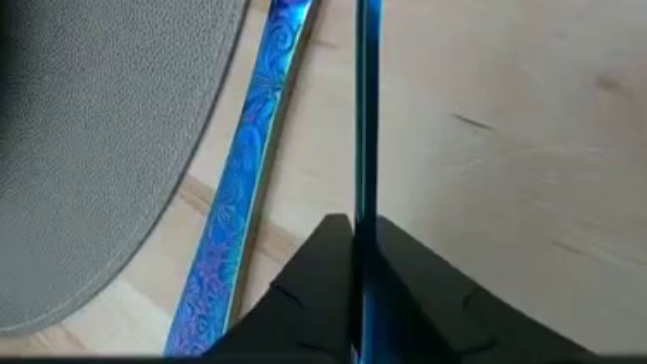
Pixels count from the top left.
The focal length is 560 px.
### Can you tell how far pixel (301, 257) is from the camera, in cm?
8.4

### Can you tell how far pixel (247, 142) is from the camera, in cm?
14.2

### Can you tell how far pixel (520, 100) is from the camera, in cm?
10.9

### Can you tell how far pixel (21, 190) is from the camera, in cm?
20.4

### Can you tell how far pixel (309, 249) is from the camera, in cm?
8.7

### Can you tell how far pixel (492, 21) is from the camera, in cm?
10.9

